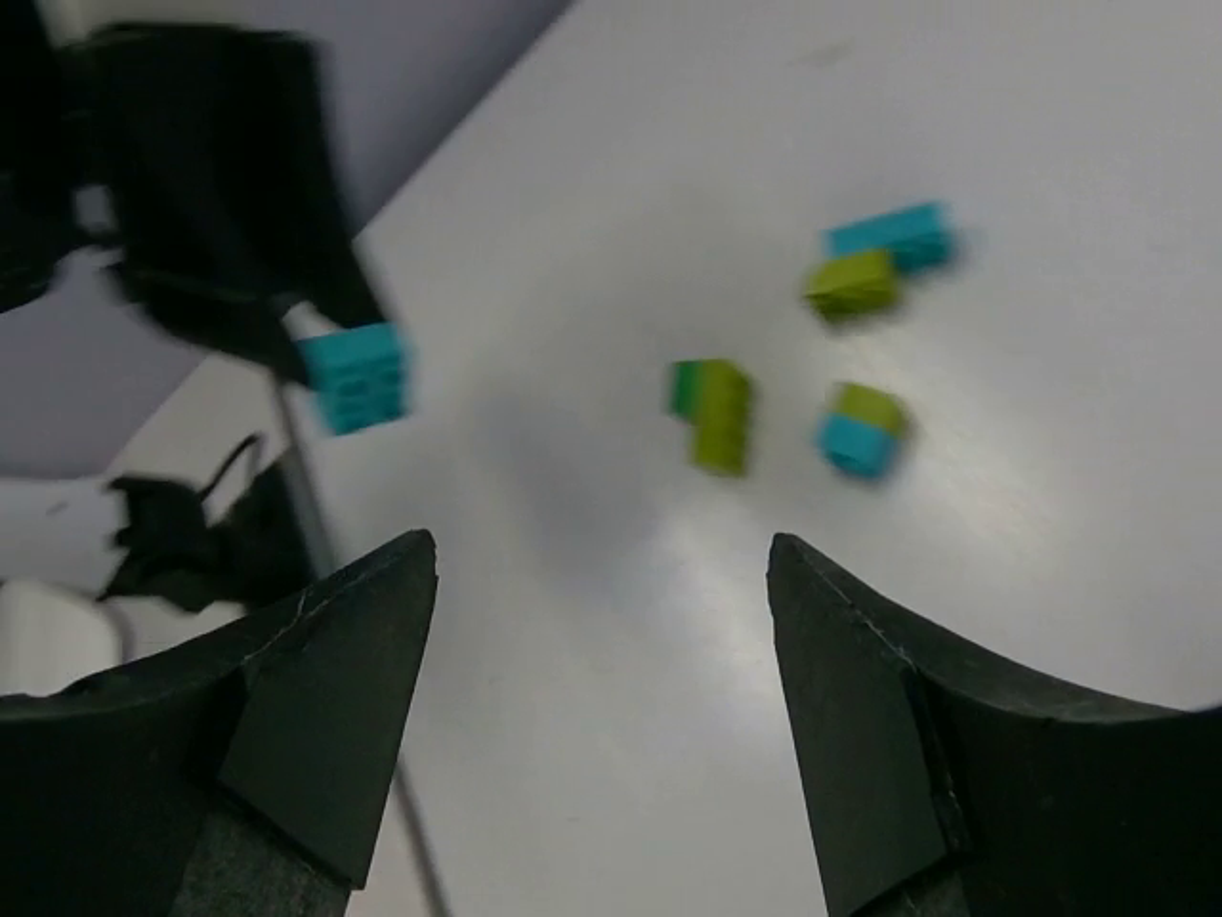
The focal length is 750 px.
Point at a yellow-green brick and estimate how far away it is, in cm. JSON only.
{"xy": [722, 402], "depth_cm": 43.0}
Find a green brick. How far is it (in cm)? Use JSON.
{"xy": [854, 285], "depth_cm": 40.7}
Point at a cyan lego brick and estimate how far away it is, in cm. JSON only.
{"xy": [919, 237], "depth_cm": 39.6}
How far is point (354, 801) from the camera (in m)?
0.106
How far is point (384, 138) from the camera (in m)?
0.701
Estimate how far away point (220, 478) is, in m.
0.707
